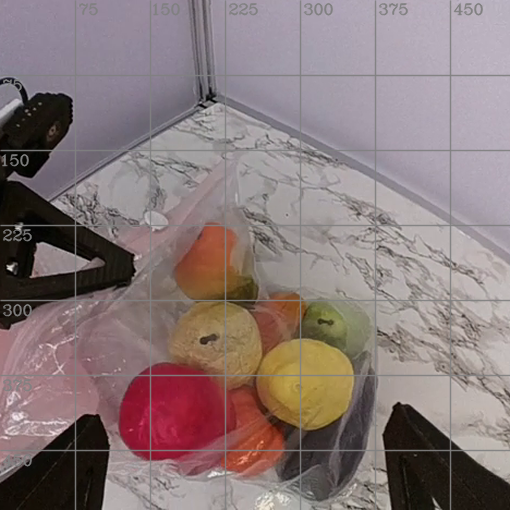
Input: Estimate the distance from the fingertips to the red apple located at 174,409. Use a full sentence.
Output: The red apple located at 174,409 sits 115 millimetres from the gripper's fingertips.
